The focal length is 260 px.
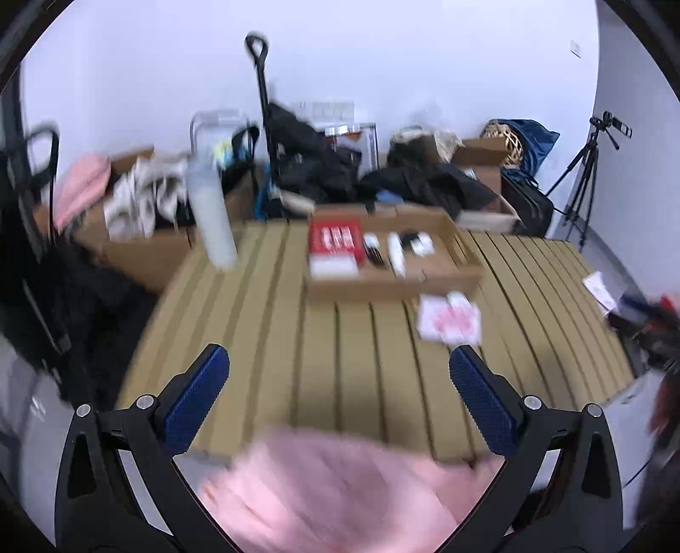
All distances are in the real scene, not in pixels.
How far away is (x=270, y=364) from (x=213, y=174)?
0.316 meters

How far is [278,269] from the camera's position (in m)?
0.507

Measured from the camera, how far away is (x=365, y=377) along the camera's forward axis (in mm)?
345

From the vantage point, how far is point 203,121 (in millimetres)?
889

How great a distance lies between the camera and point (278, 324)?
41.0 centimetres

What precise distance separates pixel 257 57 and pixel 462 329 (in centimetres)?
87.2

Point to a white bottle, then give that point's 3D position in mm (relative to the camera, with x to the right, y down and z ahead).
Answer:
(213, 213), at (-219, -102, 417)

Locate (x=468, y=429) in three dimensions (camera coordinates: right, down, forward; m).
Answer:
(0.177, 0.215, 0.274)

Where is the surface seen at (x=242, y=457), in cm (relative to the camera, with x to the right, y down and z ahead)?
(-11.1, 21.9, 23.5)

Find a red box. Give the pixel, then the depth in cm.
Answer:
[336,240], 51.7 cm

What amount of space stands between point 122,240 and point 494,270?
3.256 ft

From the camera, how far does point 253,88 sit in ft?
2.704

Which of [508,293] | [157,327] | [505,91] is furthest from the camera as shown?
[505,91]

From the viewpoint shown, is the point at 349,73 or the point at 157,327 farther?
the point at 349,73

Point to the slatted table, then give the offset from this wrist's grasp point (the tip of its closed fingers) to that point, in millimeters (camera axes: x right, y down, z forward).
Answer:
(272, 340), offset (-100, 73, 256)

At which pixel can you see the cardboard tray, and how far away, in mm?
(395, 285), 408 mm

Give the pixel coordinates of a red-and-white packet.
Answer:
(449, 319)

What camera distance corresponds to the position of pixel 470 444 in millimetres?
258

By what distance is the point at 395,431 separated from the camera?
283mm

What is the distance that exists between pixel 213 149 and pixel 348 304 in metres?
0.750

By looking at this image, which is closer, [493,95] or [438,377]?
[438,377]

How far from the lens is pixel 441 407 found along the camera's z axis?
0.995 ft
